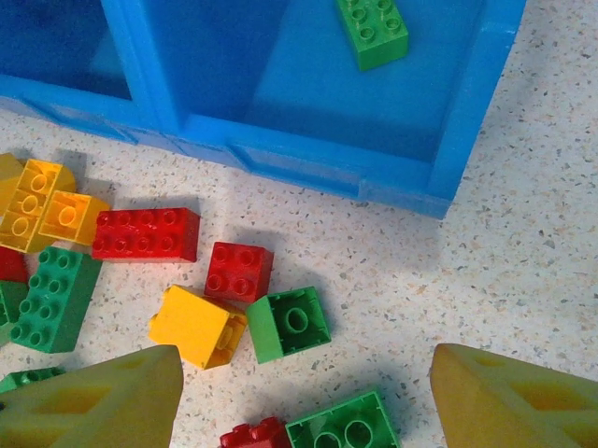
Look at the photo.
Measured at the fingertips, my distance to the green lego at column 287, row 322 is 0.10 m.
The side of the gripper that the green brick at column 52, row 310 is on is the left.
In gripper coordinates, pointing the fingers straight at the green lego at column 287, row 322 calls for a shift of 0.01 m to the left and 0.05 m down.
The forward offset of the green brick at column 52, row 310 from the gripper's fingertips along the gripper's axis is 0.11 m.
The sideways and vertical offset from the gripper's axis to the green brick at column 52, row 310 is 0.15 m to the left and 0.07 m down.
